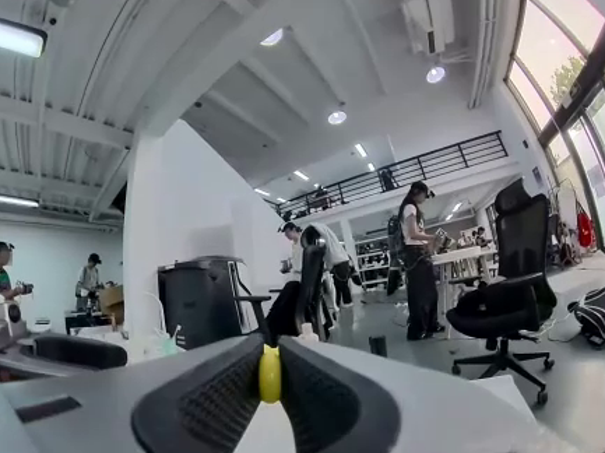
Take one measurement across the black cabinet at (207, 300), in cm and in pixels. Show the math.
Physical size ≈ 75.7 cm
Edges: (162, 309), (249, 292)
Size in the image = √((249 - 162)² + (309 - 292)²) = 89 px
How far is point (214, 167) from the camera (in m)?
3.625
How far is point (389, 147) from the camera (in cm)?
570.1
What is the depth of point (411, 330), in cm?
181.7
